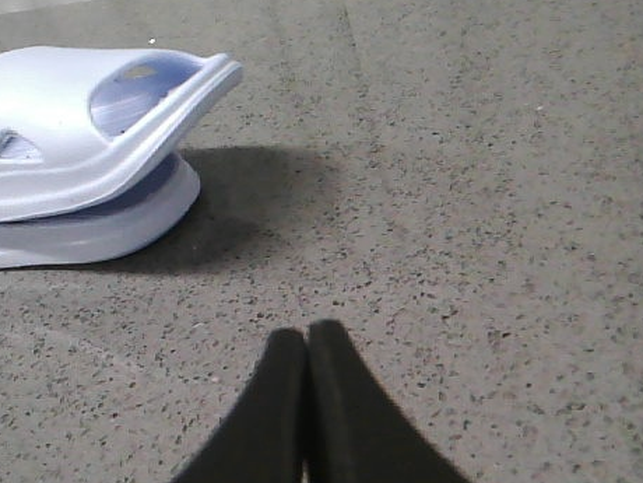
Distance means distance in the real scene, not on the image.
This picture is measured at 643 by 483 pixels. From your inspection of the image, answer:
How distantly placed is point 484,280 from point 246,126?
0.20m

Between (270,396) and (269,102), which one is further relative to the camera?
(269,102)

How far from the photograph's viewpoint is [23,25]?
2.308 feet

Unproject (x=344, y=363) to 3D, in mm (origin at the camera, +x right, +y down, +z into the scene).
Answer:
(3, 17, 99)

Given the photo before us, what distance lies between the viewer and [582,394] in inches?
8.57

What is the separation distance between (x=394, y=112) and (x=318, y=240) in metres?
0.10

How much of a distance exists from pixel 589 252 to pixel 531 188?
1.81 inches

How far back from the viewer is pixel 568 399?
21.8 cm

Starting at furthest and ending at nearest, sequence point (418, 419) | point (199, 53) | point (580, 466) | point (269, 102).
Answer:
1. point (199, 53)
2. point (269, 102)
3. point (418, 419)
4. point (580, 466)

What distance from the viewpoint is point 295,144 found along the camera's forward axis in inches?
14.80

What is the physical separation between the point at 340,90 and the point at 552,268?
197 mm

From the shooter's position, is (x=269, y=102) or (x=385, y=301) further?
(x=269, y=102)

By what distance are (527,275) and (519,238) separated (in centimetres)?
2.0

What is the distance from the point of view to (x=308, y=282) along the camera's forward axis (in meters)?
0.29

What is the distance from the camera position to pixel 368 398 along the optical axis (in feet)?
0.29

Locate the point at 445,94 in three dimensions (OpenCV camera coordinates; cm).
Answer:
(6.8, -8.1, 37.3)

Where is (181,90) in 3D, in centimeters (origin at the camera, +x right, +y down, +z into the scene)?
(-5.5, -5.9, 26.4)

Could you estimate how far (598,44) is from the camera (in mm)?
370

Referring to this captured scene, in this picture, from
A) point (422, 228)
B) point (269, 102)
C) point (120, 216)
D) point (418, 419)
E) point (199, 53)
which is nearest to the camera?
point (418, 419)

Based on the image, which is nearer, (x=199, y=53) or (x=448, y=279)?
(x=448, y=279)

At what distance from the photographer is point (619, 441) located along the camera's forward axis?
0.20m

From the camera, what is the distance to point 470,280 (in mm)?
265

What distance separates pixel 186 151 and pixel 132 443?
0.20m
